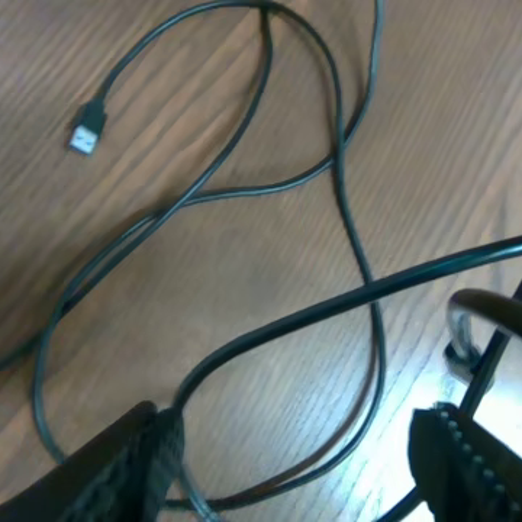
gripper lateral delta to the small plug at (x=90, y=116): 12 cm to the left
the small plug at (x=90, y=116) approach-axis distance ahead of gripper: 22 cm
